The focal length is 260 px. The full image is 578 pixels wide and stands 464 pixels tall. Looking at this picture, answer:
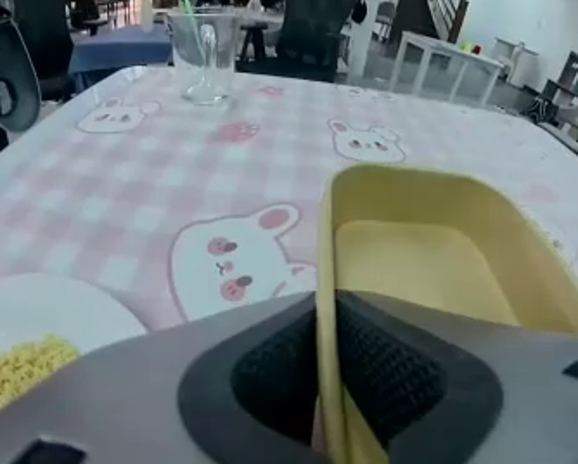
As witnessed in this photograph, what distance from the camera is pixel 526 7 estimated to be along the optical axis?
7.971 feet

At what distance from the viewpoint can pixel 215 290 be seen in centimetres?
15.1

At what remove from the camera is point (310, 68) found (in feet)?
5.035

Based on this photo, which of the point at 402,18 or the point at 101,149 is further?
the point at 402,18

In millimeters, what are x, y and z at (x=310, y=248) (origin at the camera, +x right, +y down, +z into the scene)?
(14, 11, 178)

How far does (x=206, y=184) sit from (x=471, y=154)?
328mm

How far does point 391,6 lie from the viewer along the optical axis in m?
3.291

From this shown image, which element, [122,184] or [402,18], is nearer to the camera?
[122,184]

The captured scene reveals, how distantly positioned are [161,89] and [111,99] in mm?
70

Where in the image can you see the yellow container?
(445, 260)

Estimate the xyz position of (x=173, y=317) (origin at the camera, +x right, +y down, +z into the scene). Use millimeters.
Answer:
(-60, 46, 137)

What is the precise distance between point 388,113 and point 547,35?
5550mm

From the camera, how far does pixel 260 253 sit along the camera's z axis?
6.76 inches

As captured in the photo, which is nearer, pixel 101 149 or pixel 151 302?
pixel 151 302

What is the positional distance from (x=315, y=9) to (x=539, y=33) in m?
4.761

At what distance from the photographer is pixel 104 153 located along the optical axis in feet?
0.708

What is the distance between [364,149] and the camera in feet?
0.881

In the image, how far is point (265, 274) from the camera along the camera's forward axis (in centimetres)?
16.3

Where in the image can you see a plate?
[38,302]
